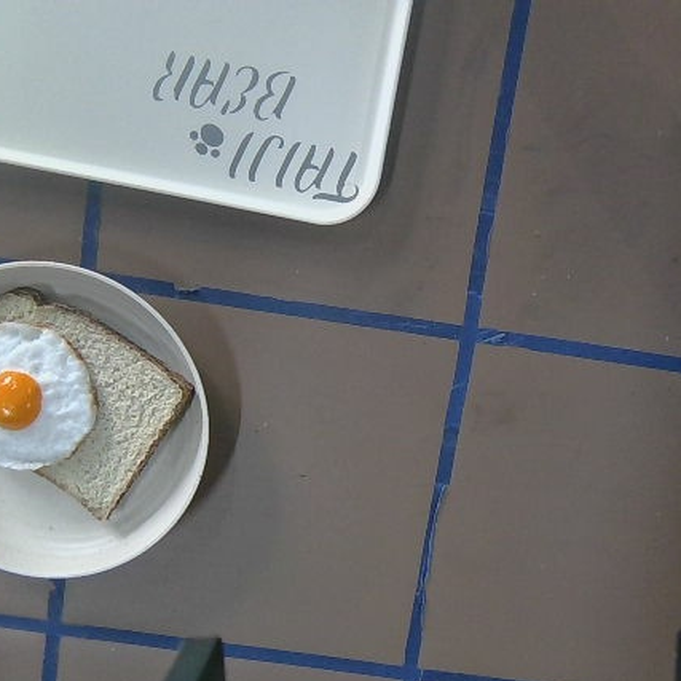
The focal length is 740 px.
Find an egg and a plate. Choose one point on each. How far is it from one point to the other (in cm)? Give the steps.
Egg: at (16, 399), depth ~ 44.5 cm
Plate: at (7, 517), depth ~ 48.5 cm
Difference in the image plane ~ 8.3 cm
Depth difference = 48.5 - 44.5 = 4.0 cm
Total distance = sqrt(difference in the image plane**2 + depth difference**2) = sqrt(8.3**2 + 4.0**2) = 9.2 cm
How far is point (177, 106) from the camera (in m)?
0.452
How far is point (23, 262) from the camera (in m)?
0.440
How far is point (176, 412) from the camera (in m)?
0.458
